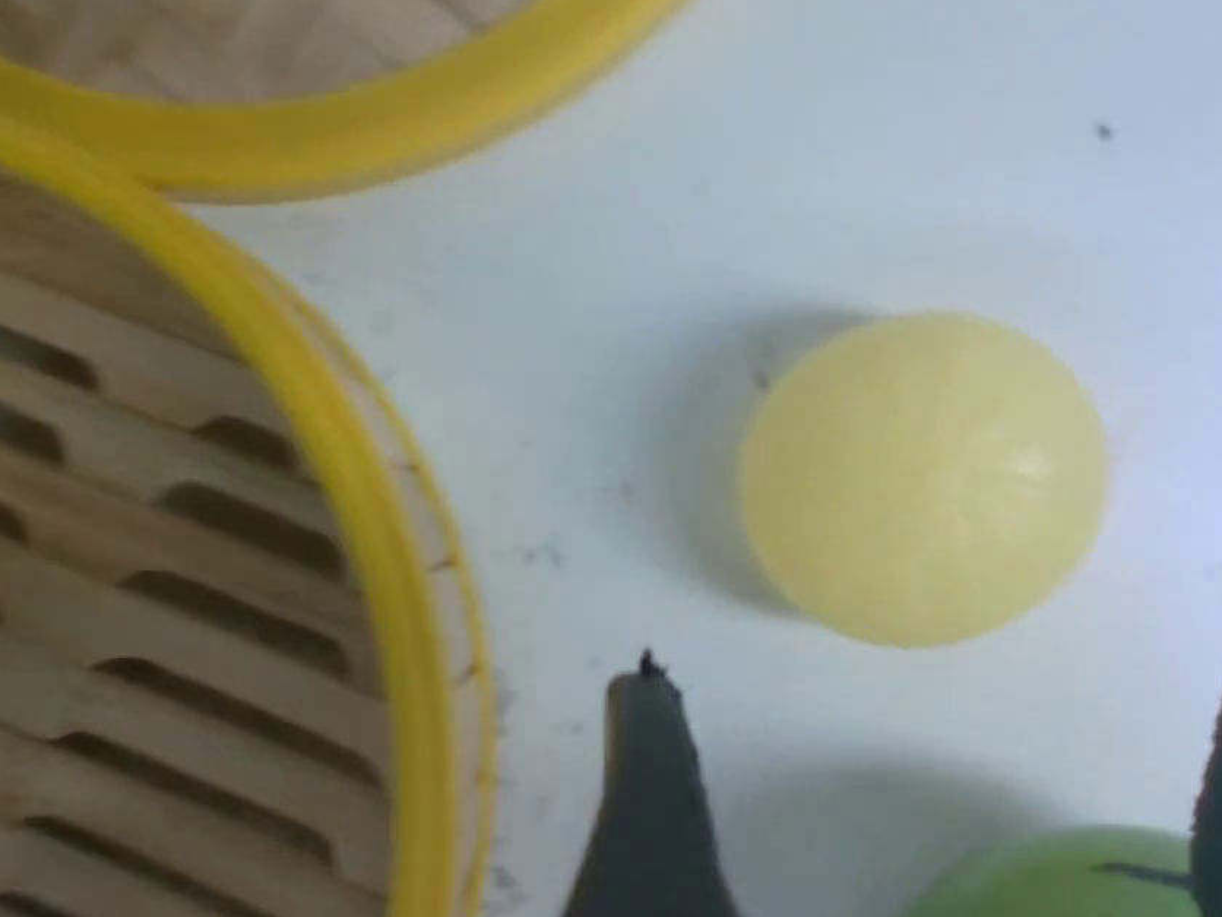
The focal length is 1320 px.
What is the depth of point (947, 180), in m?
0.241
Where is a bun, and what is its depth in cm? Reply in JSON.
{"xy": [923, 478], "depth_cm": 20.1}
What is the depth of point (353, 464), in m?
0.186
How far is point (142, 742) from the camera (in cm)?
22.3
